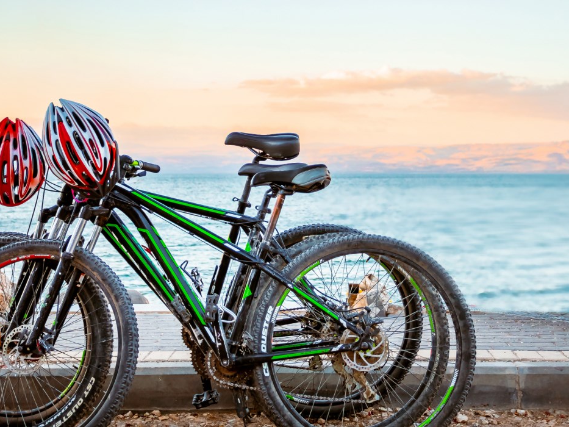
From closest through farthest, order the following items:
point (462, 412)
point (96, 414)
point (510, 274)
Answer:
point (96, 414) → point (462, 412) → point (510, 274)

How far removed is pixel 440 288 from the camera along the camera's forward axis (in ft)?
12.3

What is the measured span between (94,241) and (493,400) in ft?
7.32

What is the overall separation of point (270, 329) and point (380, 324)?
540mm

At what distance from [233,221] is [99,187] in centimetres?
60

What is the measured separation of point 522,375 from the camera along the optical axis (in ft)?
14.4

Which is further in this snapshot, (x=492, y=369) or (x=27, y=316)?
(x=492, y=369)

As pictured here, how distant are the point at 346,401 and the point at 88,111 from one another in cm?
181

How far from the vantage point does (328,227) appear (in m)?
4.09

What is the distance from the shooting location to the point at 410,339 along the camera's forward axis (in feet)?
13.1

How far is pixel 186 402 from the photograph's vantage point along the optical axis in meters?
4.46

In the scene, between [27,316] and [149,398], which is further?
[149,398]

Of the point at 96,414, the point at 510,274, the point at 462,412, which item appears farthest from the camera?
the point at 510,274

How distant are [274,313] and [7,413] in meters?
1.23

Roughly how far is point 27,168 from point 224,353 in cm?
113

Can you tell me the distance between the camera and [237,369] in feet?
11.9

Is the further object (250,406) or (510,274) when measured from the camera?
(510,274)

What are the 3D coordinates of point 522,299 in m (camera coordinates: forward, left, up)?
(16.89, -4.86, -1.75)

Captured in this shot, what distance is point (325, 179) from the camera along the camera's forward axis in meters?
3.88

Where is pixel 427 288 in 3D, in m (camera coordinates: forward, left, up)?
(3.73, -0.64, -0.34)

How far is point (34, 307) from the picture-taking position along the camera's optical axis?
357 cm

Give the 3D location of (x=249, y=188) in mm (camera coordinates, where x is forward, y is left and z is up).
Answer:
(3811, 156, 114)

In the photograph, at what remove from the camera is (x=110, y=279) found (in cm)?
350
